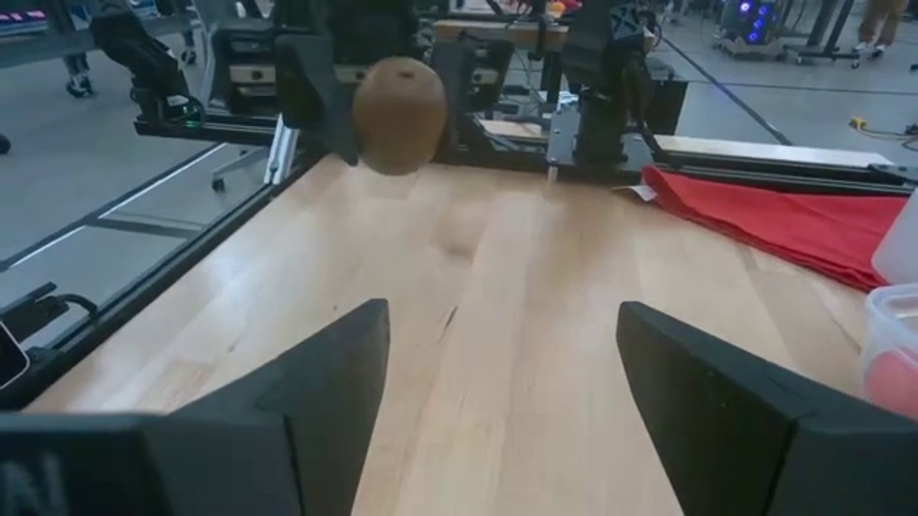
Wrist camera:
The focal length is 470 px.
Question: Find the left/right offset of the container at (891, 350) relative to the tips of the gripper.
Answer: 8.9 inches right.

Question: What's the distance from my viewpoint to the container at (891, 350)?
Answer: 9.9 inches.

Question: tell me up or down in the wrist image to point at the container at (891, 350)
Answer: Down.

